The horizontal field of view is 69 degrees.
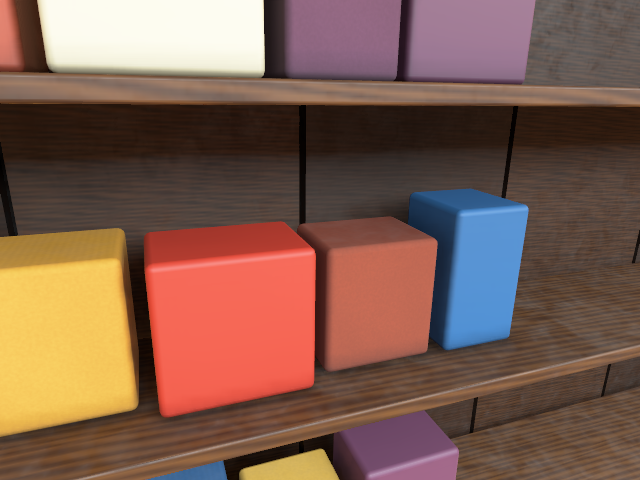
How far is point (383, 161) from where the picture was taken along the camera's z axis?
107.4 centimetres

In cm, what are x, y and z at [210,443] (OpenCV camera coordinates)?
(-15.8, 29.4, 67.1)

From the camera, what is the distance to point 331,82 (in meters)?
0.571

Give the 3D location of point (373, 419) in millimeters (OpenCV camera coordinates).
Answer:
(87, 292, 756)

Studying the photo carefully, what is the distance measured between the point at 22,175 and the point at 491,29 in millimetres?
843

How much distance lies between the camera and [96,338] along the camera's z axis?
67.6 cm

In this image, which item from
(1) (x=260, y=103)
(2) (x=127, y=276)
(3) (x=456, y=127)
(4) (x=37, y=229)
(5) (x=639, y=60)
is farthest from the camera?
(5) (x=639, y=60)

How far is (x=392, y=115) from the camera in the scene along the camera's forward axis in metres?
1.048

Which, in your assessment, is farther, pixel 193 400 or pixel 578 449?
pixel 578 449

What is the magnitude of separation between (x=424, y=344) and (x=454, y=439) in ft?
2.088

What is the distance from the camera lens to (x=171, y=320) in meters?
0.670

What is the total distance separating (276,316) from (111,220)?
1.355 feet

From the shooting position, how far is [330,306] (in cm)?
79.7

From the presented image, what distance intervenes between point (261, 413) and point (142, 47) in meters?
0.547

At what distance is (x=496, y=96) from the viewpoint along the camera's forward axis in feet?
2.161

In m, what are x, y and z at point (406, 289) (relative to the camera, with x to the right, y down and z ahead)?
(0.157, 0.090, 0.842)

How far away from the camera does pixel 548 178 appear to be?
126.3cm

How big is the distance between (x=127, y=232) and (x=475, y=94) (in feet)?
2.246

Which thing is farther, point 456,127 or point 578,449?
point 578,449

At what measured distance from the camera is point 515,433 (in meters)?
1.392

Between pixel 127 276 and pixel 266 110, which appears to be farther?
pixel 266 110

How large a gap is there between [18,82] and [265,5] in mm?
371

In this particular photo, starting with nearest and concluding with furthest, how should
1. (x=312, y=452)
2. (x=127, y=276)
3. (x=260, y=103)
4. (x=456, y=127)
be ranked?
(x=260, y=103), (x=127, y=276), (x=312, y=452), (x=456, y=127)
